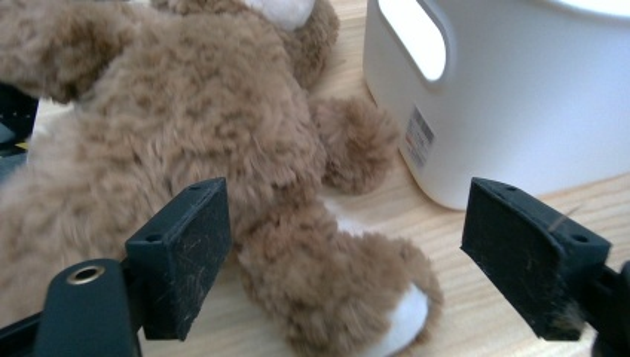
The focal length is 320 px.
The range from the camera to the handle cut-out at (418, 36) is 186 mm.
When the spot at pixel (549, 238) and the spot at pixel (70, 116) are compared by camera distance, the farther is the spot at pixel (70, 116).
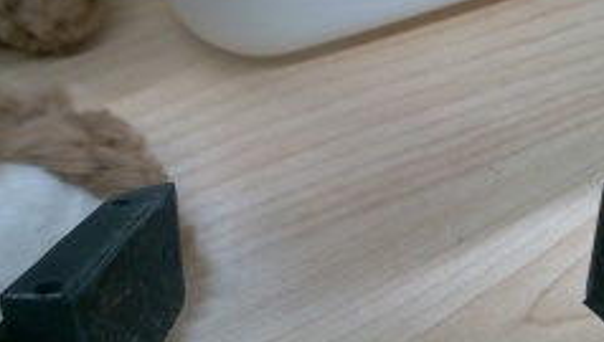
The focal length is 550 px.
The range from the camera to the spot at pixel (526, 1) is 205 mm.
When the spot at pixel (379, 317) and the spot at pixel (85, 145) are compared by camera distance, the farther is the spot at pixel (379, 317).
